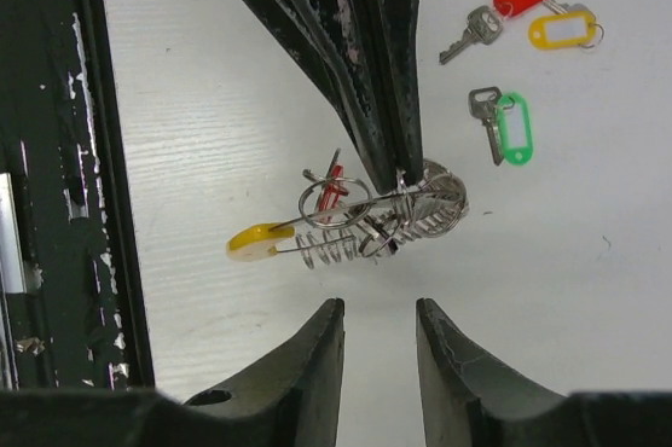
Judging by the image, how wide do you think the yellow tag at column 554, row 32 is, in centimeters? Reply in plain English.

The real width of the yellow tag at column 554, row 32 is roughly 2.2 cm.

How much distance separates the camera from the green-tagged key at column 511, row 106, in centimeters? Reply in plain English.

The green-tagged key at column 511, row 106 lies at roughly 31.8 cm from the camera.

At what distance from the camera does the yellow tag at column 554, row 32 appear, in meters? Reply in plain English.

The camera is separated from the yellow tag at column 554, row 32 by 0.324 m.

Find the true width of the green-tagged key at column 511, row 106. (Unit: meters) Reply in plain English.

The green-tagged key at column 511, row 106 is approximately 0.021 m in width.

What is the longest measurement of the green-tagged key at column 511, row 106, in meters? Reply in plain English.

Along its longest axis, the green-tagged key at column 511, row 106 measures 0.049 m.

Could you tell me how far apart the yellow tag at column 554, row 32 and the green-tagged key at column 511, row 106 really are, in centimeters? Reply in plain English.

The real-world distance between the yellow tag at column 554, row 32 and the green-tagged key at column 511, row 106 is approximately 6.3 cm.

